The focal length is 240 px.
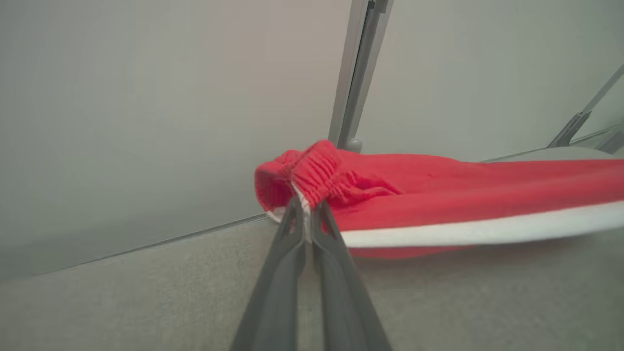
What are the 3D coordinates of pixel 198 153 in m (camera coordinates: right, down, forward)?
(-0.174, -0.051, 0.363)

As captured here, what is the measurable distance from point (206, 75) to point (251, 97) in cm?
6.5

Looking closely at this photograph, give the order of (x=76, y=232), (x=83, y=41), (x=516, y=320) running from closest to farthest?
(x=516, y=320)
(x=83, y=41)
(x=76, y=232)

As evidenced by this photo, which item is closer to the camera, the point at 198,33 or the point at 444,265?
the point at 444,265

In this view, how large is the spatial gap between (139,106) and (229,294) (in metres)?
0.270

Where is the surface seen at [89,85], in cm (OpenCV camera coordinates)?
(-24.7, -11.2, 25.2)

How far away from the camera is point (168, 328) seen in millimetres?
131

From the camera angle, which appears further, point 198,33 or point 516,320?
point 198,33

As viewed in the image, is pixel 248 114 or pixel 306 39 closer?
pixel 306 39

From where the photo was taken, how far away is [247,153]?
401 mm

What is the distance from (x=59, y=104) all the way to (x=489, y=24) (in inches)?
25.07

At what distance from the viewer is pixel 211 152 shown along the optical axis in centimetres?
37.2

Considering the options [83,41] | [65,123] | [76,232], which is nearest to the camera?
[83,41]

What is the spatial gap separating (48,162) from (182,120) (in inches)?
6.68

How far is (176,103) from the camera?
0.998ft

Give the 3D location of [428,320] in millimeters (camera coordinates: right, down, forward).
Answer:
(73, 85, 149)

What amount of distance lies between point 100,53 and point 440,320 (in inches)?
15.37

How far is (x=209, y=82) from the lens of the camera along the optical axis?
1.006ft

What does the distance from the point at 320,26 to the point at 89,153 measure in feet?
1.118

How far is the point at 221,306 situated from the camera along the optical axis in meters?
0.143

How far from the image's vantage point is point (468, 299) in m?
0.163

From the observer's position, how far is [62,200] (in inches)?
12.41

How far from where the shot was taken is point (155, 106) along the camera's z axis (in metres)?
0.296
